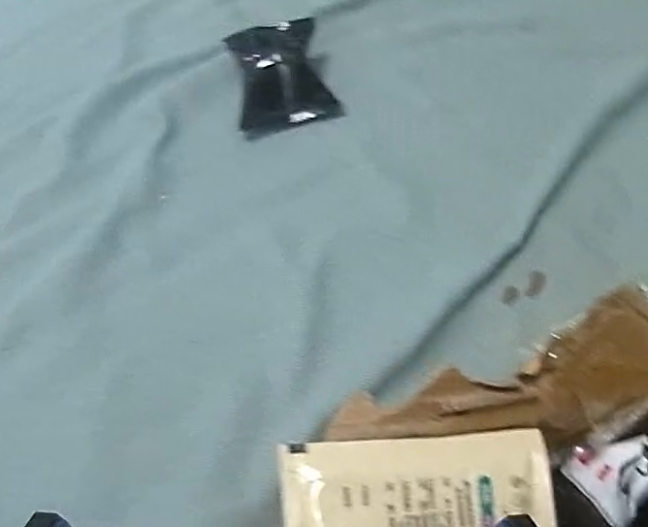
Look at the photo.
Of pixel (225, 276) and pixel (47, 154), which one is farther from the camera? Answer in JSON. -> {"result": "pixel (47, 154)"}
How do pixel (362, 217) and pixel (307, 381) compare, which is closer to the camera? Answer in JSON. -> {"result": "pixel (307, 381)"}
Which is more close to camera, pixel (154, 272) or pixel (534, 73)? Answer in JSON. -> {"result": "pixel (154, 272)"}
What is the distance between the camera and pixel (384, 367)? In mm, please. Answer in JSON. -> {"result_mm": 246}
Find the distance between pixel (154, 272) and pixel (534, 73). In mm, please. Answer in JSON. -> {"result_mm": 249}
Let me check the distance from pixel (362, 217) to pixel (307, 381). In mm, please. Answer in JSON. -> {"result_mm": 86}
